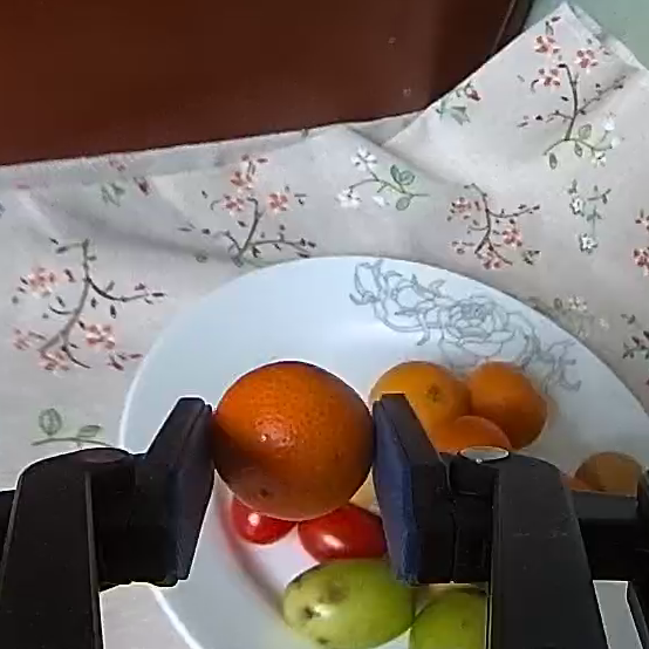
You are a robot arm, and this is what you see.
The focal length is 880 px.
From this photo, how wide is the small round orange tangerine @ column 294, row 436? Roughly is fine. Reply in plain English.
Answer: To grasp the small round orange tangerine @ column 294, row 436, the gripper must open about 1 inch.
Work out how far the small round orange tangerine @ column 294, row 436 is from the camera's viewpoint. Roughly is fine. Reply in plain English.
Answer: The estimated depth of the small round orange tangerine @ column 294, row 436 from the camera is 6 inches.
